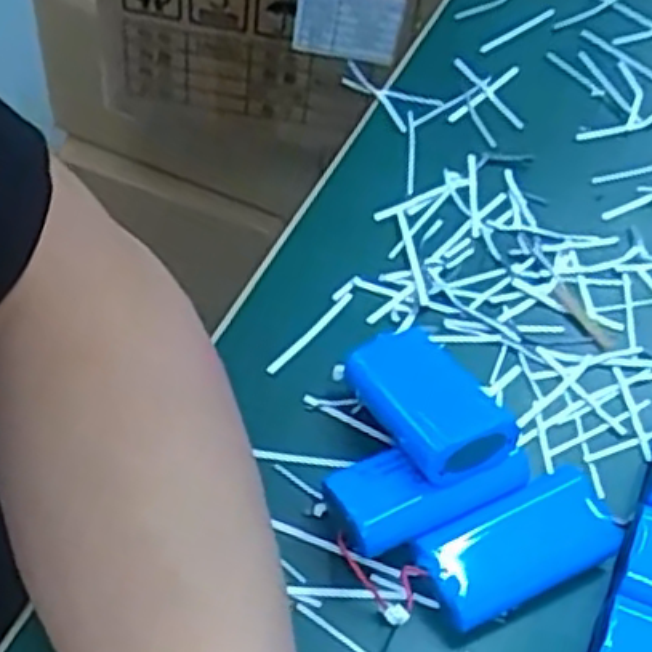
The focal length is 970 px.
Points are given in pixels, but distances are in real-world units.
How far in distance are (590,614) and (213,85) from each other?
1.715 ft

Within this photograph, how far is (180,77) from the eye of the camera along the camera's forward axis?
74.3 centimetres

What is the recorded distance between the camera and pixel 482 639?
326 millimetres

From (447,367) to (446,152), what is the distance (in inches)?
5.52

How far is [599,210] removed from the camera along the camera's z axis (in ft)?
1.451

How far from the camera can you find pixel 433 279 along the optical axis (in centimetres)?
41.2

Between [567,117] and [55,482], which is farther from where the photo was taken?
[567,117]

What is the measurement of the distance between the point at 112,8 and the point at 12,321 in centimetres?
47.2

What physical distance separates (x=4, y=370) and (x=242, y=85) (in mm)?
478

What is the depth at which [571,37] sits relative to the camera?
504mm

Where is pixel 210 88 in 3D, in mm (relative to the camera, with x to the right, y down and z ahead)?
(-82, -166, 746)

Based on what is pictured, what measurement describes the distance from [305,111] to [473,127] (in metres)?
0.294

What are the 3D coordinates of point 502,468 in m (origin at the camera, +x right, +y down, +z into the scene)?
(0.062, 0.050, 0.336)

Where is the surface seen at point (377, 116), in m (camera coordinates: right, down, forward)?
(0.024, -0.094, 0.472)

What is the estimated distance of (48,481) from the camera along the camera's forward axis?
28.0 cm

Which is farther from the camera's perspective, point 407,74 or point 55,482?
point 407,74

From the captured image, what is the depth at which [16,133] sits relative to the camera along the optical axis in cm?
31.7

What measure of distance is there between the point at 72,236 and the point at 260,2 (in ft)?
1.350

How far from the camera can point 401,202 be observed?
17.18 inches

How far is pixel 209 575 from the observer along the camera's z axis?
0.269 metres
